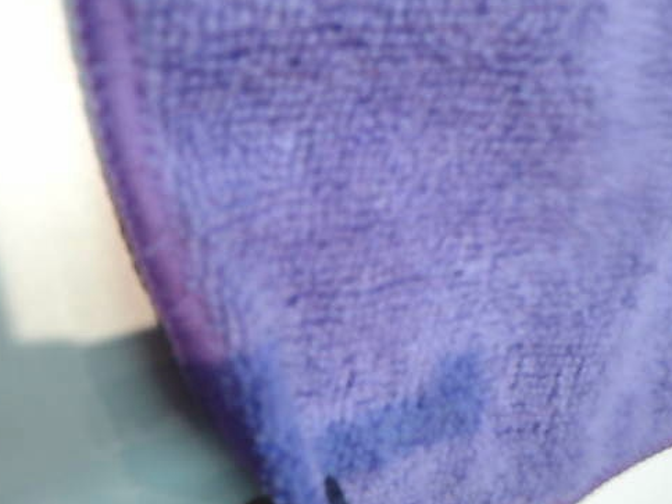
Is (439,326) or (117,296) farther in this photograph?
(439,326)

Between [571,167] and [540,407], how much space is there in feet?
0.155

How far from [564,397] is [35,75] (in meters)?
0.103

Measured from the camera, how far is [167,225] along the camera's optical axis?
0.262ft

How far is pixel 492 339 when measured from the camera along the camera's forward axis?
110 mm

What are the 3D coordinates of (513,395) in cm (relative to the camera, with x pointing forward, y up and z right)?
(11.6, -2.7, 3.3)

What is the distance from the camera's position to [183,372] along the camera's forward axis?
89mm

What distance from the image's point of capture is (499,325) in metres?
0.109

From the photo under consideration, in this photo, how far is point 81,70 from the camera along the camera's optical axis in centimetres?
7.2

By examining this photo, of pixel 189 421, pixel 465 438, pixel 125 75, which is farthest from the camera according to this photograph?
pixel 465 438

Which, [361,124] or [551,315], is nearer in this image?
[361,124]

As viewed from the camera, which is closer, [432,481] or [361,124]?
[361,124]

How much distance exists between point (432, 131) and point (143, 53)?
0.040 meters

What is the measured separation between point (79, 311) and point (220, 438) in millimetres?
29

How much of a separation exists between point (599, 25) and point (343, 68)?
0.135 ft

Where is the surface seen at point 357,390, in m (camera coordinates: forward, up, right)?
(0.103, -0.023, 0.004)

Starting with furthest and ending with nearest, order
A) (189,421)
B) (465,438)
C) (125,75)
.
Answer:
1. (465,438)
2. (189,421)
3. (125,75)

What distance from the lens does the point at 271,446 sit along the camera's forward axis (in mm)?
96

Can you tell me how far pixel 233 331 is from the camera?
0.088 m

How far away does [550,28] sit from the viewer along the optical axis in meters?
0.090

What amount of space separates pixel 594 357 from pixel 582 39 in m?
0.060

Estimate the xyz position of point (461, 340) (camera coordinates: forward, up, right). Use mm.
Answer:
(108, -15, 22)

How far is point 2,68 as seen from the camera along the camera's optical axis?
0.070 metres
